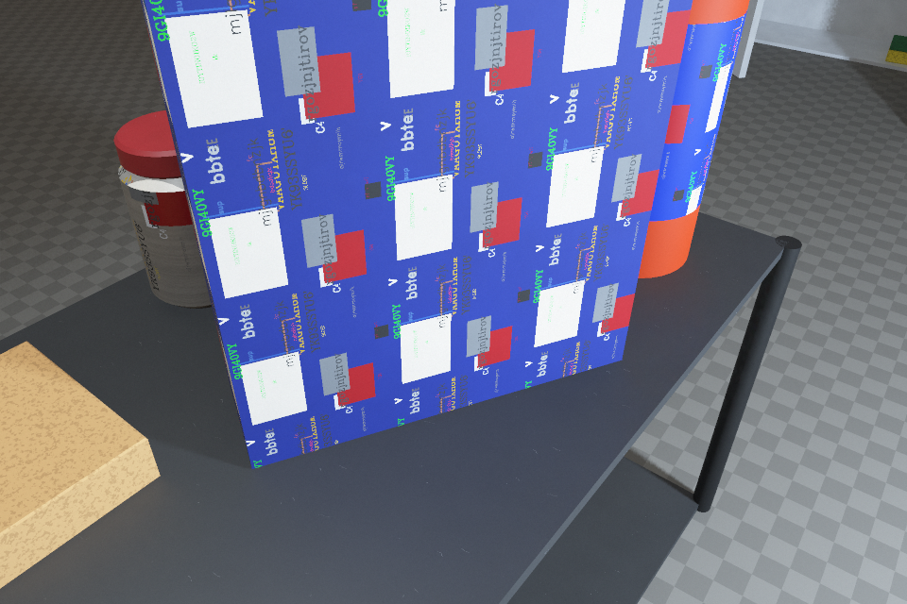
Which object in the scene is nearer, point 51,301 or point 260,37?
point 260,37

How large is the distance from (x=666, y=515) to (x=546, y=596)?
0.433 feet

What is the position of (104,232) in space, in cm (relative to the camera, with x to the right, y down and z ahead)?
(-46.2, -9.2, 98.7)

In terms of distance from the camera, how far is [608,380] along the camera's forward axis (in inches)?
14.87

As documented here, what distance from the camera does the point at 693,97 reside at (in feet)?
1.255

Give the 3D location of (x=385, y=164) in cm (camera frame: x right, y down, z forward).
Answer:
(-2.5, -4.9, 26.8)

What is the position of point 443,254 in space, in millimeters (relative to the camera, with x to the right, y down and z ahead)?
(-4, -19, 302)

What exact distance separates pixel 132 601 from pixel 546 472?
0.567 feet

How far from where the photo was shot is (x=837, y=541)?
2.030 feet

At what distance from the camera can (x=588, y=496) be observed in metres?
0.325

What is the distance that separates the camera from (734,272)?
1.497 feet

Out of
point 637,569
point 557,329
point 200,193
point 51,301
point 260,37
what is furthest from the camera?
point 51,301

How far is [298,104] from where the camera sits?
0.797ft

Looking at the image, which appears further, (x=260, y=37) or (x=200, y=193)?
(x=200, y=193)

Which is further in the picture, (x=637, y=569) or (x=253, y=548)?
(x=637, y=569)

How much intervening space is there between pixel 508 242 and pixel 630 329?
0.130 m

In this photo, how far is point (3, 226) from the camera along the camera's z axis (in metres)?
0.998

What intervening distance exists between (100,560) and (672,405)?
0.574m

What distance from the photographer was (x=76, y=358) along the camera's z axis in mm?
387

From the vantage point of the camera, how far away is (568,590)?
57.2cm

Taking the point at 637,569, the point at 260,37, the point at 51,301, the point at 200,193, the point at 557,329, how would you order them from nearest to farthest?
the point at 260,37 → the point at 200,193 → the point at 557,329 → the point at 637,569 → the point at 51,301

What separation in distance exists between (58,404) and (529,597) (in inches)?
14.91

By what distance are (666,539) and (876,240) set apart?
61.4 centimetres
